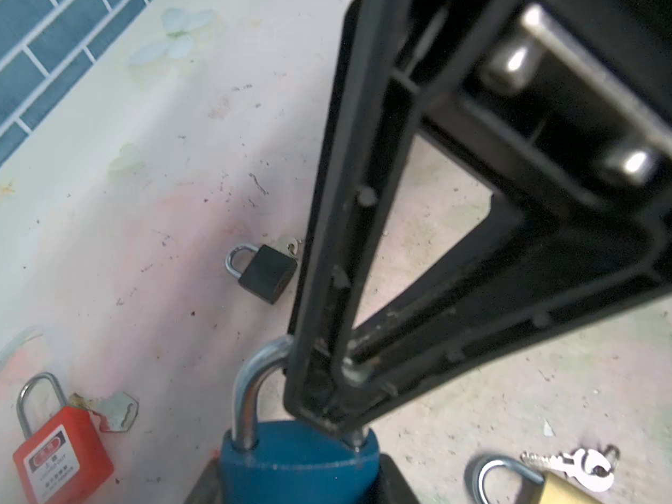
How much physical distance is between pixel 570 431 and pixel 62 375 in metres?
0.312

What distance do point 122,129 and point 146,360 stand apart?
242 mm

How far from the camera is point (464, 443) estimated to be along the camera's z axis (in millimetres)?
192

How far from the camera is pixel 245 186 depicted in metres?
0.294

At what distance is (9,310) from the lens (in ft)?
0.866

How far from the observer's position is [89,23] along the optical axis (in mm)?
437

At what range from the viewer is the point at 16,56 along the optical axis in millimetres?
372

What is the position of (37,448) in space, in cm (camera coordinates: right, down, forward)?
(-17.7, 10.8, 19.1)

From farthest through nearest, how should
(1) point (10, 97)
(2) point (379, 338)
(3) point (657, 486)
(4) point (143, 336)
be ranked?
(1) point (10, 97) → (4) point (143, 336) → (3) point (657, 486) → (2) point (379, 338)

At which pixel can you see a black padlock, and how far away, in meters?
[268,272], 0.241 meters

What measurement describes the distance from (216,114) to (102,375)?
23.7 centimetres

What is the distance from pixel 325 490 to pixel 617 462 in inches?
6.88

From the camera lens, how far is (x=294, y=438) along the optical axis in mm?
86

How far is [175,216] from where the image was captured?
0.289 metres

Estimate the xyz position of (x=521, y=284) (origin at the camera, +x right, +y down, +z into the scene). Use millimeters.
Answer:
(34, 6, 70)

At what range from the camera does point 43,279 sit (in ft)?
0.901

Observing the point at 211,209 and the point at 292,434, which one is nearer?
the point at 292,434

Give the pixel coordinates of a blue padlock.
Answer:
(297,485)

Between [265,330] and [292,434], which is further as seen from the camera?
[265,330]

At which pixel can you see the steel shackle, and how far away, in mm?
(248, 401), 88 mm
